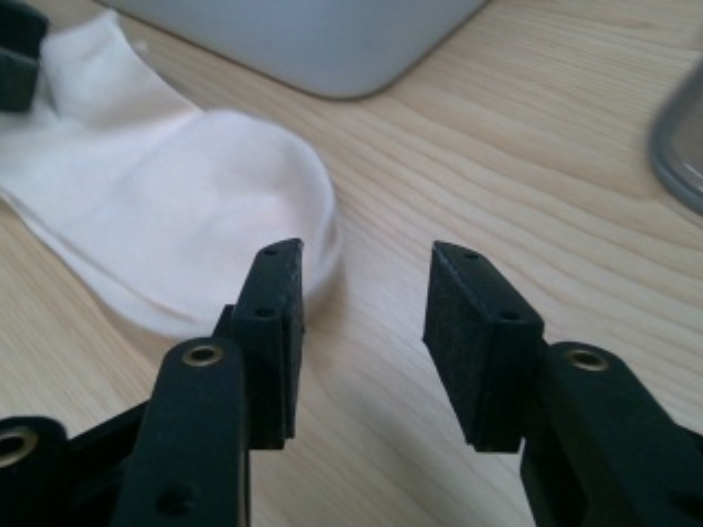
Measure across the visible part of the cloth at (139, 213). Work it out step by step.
Real size ≈ 8.2 cm
Edges: (83, 278), (230, 111)
Size in pixels = √((230 - 83)² + (278 - 111)²) = 222 px
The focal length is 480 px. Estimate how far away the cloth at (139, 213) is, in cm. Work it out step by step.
Distance = focal length · real size / size in pixels = 480 · 8.2 / 222 = 17.7 cm
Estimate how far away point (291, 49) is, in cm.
19.6
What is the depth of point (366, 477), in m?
0.123
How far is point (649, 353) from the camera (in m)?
0.134
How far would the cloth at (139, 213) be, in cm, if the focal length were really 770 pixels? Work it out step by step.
Distance = focal length · real size / size in pixels = 770 · 8.2 / 222 = 28.4 cm
